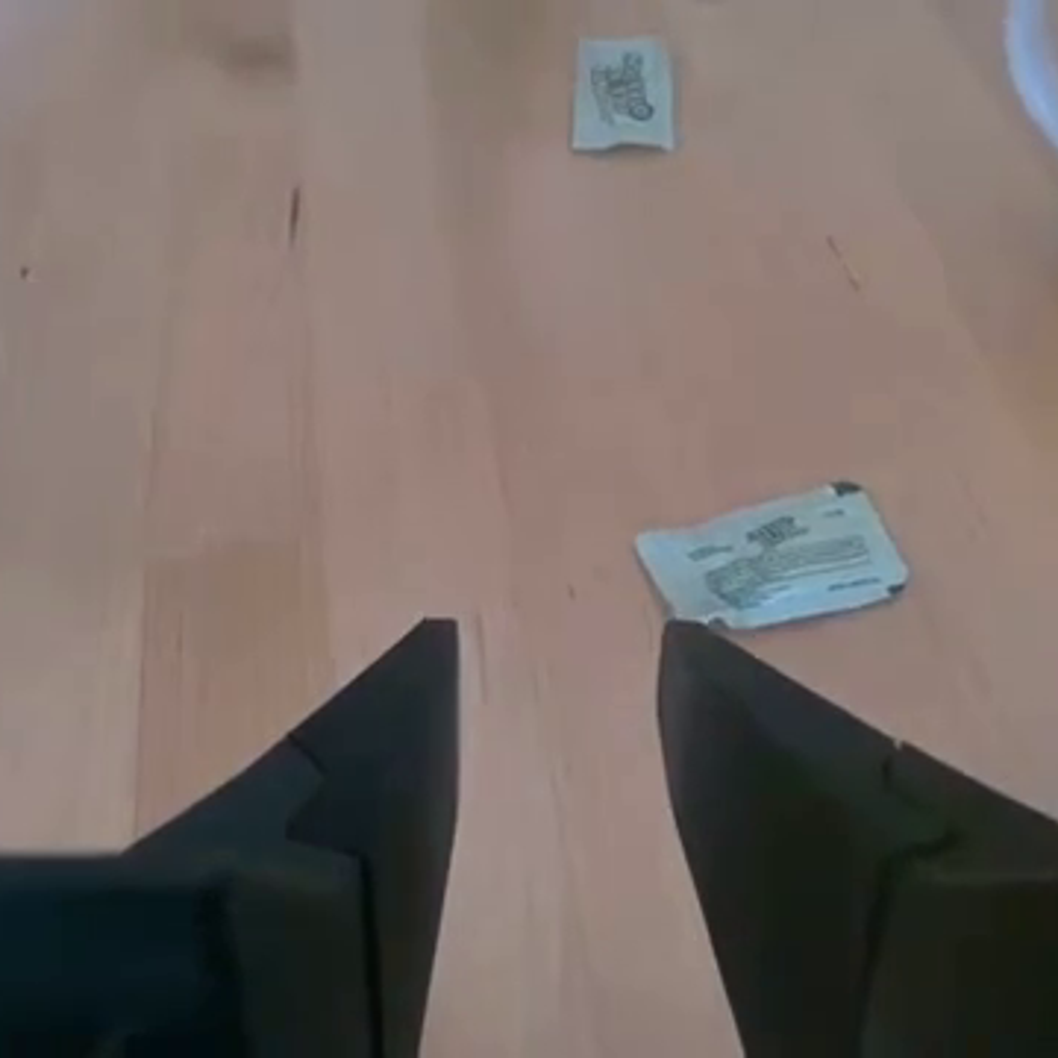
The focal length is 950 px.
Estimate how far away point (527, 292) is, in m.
0.28
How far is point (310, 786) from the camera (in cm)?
6.8
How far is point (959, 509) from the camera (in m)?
0.24
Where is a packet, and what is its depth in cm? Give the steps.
Position in the image: (774, 559)
Edge pixels: (658, 593), (889, 535)
Size in the image = √((889 - 658)² + (593 - 535)²) = 238 px
True size ≈ 6.0 cm
Depth = focal length · true size / size in the image = 950 · 6.0 / 238 = 23.9 cm
